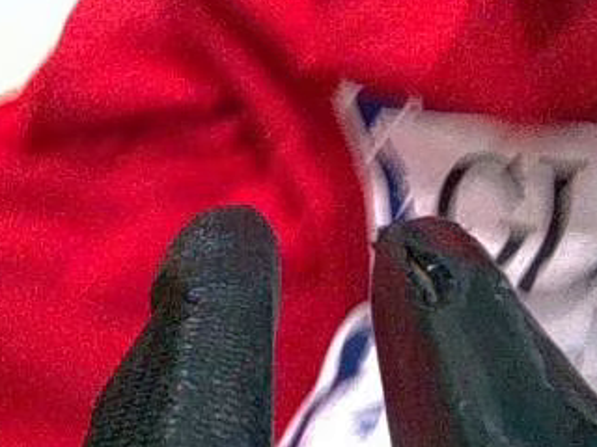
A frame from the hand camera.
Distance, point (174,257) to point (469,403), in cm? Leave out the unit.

3.4

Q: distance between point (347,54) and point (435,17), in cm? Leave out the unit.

2.7

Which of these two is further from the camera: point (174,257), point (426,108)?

point (426,108)

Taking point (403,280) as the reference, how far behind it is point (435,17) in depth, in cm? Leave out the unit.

13.3

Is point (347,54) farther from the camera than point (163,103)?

no

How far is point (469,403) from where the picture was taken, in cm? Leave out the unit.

6.4

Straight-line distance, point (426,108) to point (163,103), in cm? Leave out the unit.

9.6

